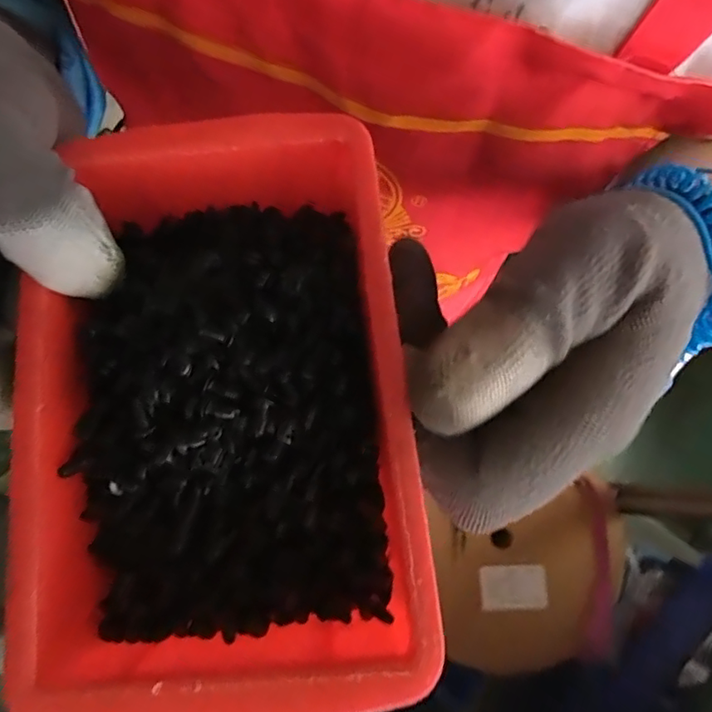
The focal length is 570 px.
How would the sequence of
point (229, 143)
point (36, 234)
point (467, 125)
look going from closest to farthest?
point (36, 234) < point (229, 143) < point (467, 125)

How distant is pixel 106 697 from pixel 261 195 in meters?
0.139

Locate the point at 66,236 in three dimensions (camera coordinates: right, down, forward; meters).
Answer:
(-0.072, -0.030, 0.135)

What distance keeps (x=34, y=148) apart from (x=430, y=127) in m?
0.140

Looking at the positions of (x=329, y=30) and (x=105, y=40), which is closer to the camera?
(x=329, y=30)

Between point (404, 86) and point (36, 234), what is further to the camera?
point (404, 86)

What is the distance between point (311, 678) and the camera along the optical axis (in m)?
0.129

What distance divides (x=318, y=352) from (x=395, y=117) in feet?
0.346

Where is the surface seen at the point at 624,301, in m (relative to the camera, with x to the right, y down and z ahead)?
(0.066, -0.014, 0.146)

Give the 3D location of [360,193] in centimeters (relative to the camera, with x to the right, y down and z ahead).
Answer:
(0.1, -4.5, 15.4)

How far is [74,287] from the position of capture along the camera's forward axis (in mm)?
149

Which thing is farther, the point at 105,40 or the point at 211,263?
the point at 105,40

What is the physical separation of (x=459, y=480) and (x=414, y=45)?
0.458 ft

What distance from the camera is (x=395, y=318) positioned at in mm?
147

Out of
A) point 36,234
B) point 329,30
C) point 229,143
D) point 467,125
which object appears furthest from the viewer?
point 467,125

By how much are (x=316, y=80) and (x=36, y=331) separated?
0.131m

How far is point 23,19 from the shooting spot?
225 millimetres

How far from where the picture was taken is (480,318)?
0.464 ft

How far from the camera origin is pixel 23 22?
226 mm

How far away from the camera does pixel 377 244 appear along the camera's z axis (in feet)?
0.492

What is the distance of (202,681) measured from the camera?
0.129m

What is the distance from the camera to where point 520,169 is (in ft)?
0.787

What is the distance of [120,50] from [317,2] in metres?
0.098
